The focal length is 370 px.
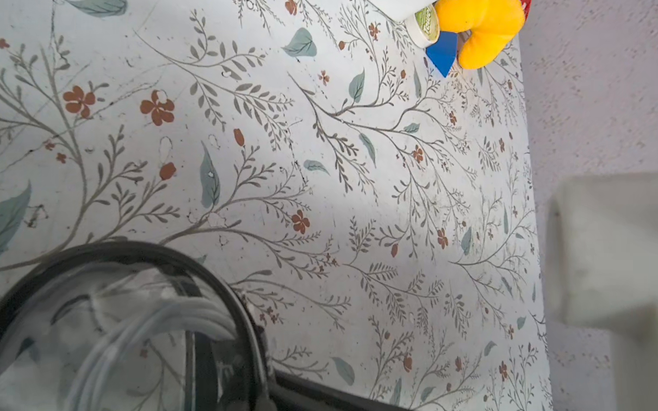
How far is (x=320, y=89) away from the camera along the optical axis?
254mm

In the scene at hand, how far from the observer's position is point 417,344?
29.6cm

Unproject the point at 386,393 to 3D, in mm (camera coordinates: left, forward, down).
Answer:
(-37, 261, 122)

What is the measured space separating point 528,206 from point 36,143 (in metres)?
0.556

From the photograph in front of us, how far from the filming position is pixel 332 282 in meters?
0.234

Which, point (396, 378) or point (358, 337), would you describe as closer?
point (358, 337)

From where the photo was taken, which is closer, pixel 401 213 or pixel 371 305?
pixel 371 305

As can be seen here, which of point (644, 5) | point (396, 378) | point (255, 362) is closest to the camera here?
point (255, 362)

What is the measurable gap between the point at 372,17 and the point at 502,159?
264 mm

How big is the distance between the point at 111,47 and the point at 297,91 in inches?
4.54

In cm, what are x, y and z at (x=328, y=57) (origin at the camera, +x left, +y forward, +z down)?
(0.3, 26.6, -9.9)

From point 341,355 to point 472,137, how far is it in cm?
30.0

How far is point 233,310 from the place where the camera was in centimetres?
11.4

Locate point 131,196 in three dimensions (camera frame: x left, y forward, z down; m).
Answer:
(0.087, 0.146, -0.004)

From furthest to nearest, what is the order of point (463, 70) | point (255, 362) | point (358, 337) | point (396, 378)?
point (463, 70) > point (396, 378) > point (358, 337) > point (255, 362)

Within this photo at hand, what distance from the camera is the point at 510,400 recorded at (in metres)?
0.416

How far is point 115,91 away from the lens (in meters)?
0.147

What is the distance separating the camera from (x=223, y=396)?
0.354ft

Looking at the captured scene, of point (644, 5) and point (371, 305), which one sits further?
point (644, 5)

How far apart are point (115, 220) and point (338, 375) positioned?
0.516ft

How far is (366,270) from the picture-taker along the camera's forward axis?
262mm

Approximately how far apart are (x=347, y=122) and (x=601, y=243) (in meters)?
0.200

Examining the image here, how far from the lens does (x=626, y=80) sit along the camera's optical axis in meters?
0.602
